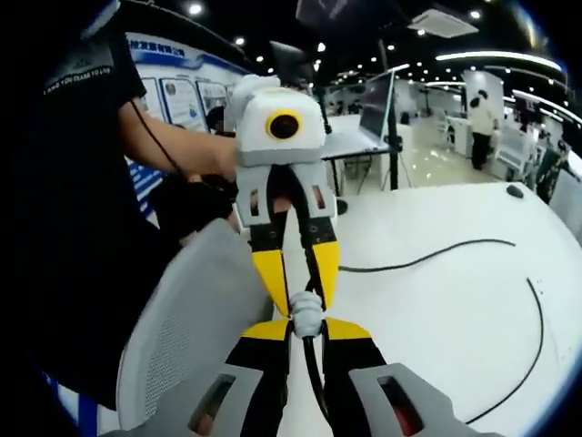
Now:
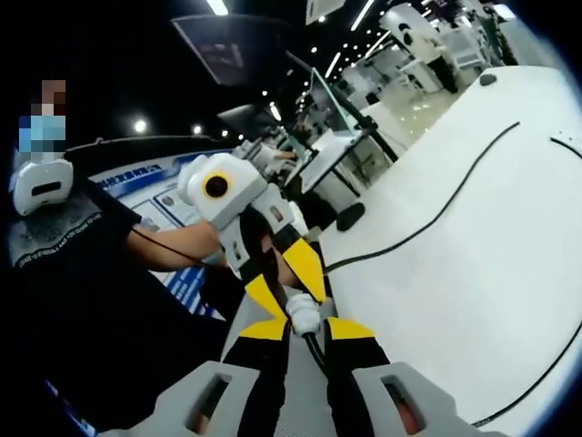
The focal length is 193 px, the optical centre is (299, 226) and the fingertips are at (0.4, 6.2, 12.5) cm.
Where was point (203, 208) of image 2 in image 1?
[249, 136]
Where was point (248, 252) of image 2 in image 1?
[269, 214]
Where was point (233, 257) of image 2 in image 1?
[247, 207]
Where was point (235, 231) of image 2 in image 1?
[260, 179]
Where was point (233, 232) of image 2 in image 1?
[258, 179]
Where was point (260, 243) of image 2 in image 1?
[273, 201]
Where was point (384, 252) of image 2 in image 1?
[355, 271]
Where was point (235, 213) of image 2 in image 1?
[271, 161]
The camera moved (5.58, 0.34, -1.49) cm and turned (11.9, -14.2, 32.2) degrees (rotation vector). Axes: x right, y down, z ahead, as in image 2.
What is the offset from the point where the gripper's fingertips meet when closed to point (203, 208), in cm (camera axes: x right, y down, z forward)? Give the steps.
In image 1: (249, 136)
Lens distortion: small
Without the rotation = (249, 136) rotated by (-11.9, 14.2, -32.2) degrees = (272, 206)
Disparity in x = 272 − 203 = 69 px
Pixels from centre = 272 − 299 = -27 px
Depth = (focal length × move right − pixels from centre × move ahead) ÷ disparity = (193 × 5.58 − (-27) × (-1.49)) ÷ 69 = (1076.94 − 40.23) ÷ 69 = 1036.71 ÷ 69 = 15.0 cm
Right of the camera ≈ -8.2 cm
Down from the camera ≈ -1.5 cm
Offset = (right, down, depth) − fingertips = (-8.2, -1.5, 15.0) − (0.4, 6.2, 12.5) = (-8.6, -7.7, 2.5) cm
Would closing now pinch that exact spot? no
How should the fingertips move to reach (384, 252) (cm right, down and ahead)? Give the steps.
In image 1: (355, 271)
Lens distortion: too large to triangulate
Estimated depth ≈ 33.8 cm
Right of the camera ≈ 16.0 cm
Down from the camera ≈ 4.9 cm
Offset = (right, down, depth) − fingertips = (16.0, 4.9, 33.8) − (0.4, 6.2, 12.5) = (15.6, -1.3, 21.3) cm
Would closing now pinch that exact spot? no
